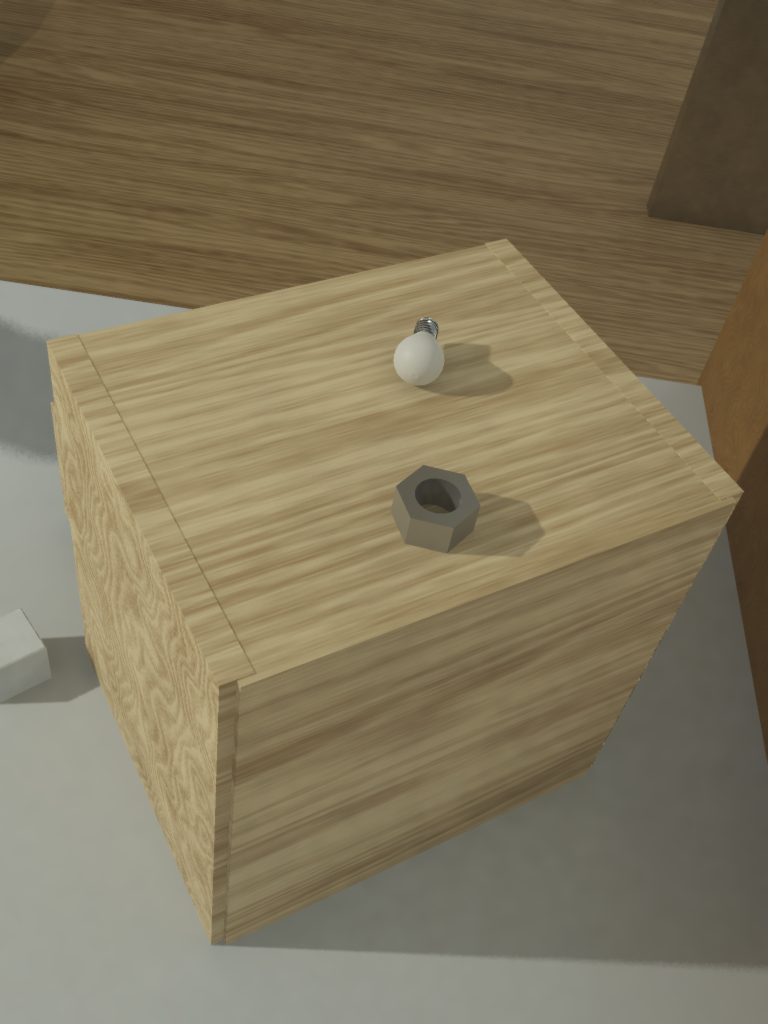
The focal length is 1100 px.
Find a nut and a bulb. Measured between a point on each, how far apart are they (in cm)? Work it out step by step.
Nut: pixel (437, 494), depth ~ 48.2 cm
Bulb: pixel (420, 354), depth ~ 52.0 cm
Gap in the image plane ~ 6.7 cm
Depth gap = 52.0 - 48.2 = 3.8 cm
Distance = sqrt(gap in the image plane**2 + depth gap**2) = sqrt(6.7**2 + 3.8**2) = 7.7 cm
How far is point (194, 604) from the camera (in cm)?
43.5
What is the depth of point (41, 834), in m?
0.64
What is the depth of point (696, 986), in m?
0.63
